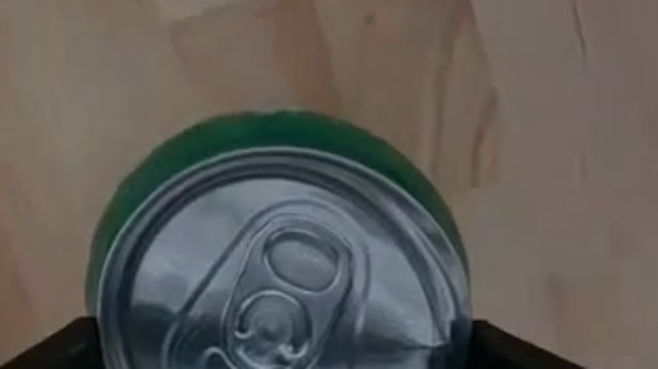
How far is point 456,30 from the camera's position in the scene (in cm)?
22.0

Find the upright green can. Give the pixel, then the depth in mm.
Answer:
(277,319), 98 mm

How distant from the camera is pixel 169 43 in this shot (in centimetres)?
21.2

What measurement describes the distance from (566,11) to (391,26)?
0.172ft

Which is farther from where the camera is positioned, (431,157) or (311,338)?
(431,157)

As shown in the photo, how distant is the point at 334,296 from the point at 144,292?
1.09 inches

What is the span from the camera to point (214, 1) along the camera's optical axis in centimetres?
21.3

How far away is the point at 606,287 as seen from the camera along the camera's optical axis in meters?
0.231

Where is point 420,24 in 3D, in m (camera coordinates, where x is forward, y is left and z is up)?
(0.219, -0.027, 0.048)

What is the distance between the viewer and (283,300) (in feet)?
0.321

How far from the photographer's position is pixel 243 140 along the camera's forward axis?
0.099 m

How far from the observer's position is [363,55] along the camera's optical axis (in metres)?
0.218

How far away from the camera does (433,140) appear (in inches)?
8.75

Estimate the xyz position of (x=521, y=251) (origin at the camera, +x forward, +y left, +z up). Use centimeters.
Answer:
(22.8, -6.0, -2.2)

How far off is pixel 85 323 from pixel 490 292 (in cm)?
15.8

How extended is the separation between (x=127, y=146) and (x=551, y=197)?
13.4cm

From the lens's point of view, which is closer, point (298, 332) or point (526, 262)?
point (298, 332)
